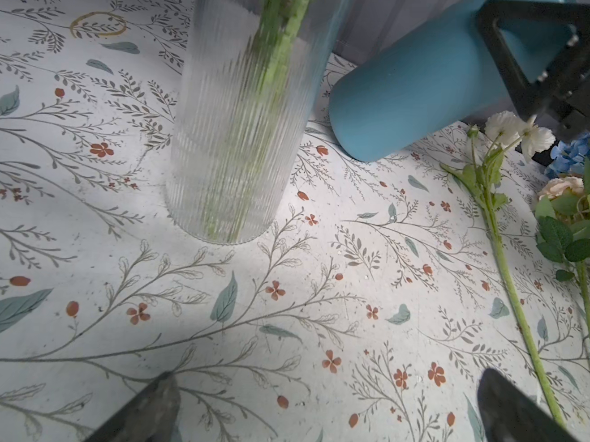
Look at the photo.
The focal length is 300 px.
State whether the blue vase at (432,79) appears left or right of the gripper.
=> To center on the blue vase at (432,79), the arm must translate right.
how far is the blue vase at (432,79) in front of gripper along the direction its pointing
=> The blue vase at (432,79) lies ahead of the gripper tips, along the gripper axis, by 228 millimetres.
Give the up/down error between the gripper's forward axis and the blue vase at (432,79), measured in the wrist camera view.
=> In the eye-in-hand camera, the up/down gap between the gripper's aim and the blue vase at (432,79) is 68 millimetres up.
